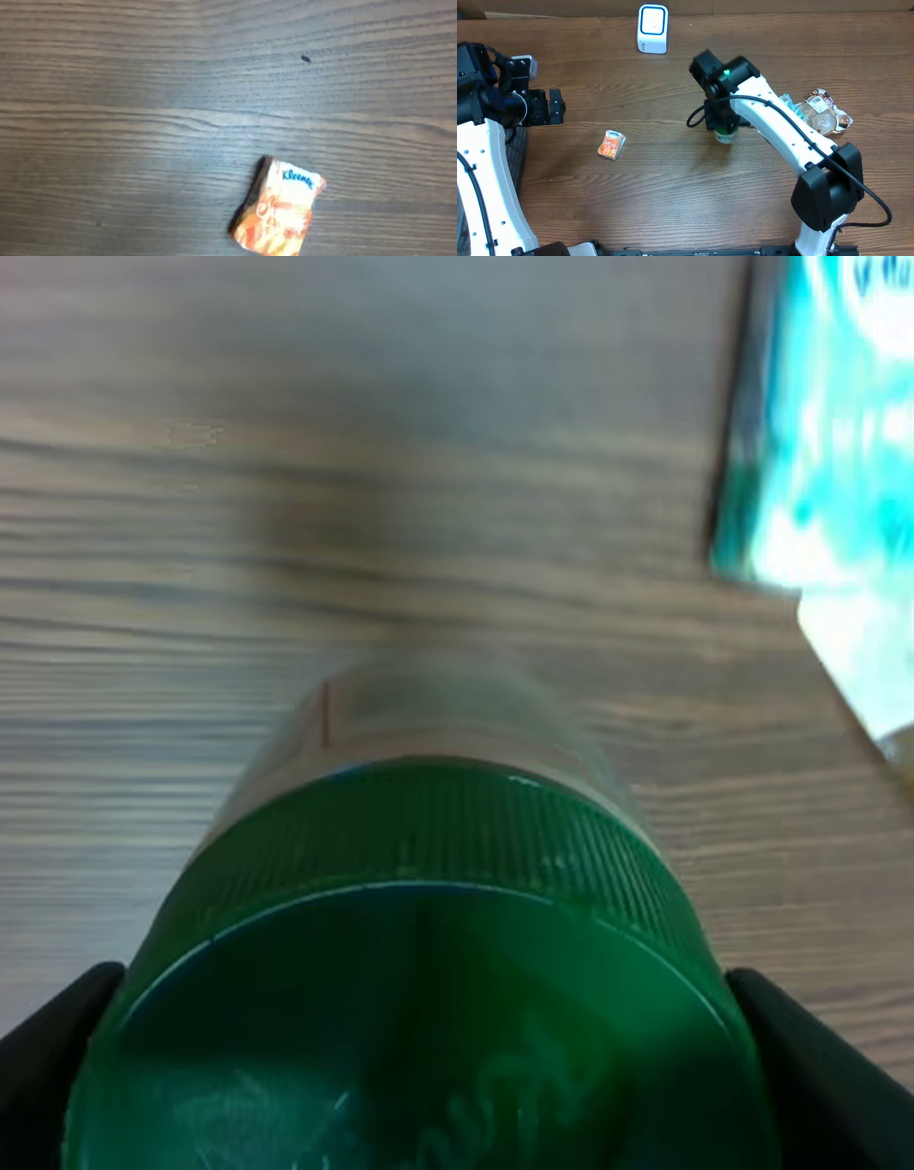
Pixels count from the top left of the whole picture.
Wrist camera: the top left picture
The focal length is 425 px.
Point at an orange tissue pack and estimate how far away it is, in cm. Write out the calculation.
Position in the image: (277, 209)
Edges: (259, 253), (292, 164)
Size in pixels = √((292 − 259)² + (253 − 164)²) = 95 px
Physical size ≈ 7.4 cm
Distance from the camera = focal length × physical size ÷ size in pixels = 425 × 7.4 ÷ 95 = 33.1 cm
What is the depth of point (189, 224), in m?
0.352
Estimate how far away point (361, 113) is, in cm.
35.7
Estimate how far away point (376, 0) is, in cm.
35.6
